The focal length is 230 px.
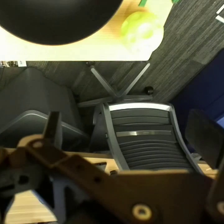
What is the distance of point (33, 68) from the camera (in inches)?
48.41

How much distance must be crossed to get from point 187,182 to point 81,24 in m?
0.30

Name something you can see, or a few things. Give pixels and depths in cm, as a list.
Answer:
- chair (144,143): 111.0 cm

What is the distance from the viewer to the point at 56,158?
3.80 inches

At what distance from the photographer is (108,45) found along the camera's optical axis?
406 mm

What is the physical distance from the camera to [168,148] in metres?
1.15

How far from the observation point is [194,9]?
136.7 cm

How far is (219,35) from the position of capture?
1.55 metres

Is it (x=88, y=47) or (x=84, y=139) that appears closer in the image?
(x=88, y=47)

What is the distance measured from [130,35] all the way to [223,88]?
4.650ft

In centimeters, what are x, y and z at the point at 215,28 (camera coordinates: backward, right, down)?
(-149.7, 64.0, -52.0)

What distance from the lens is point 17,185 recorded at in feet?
0.32

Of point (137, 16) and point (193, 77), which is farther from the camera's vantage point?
point (193, 77)

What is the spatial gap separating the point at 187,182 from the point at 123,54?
0.36 metres

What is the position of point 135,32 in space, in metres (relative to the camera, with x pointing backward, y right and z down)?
(-0.385, 0.038, -0.132)

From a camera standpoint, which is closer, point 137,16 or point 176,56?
point 137,16

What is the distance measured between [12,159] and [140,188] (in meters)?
0.06

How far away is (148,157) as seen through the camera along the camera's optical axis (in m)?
1.07
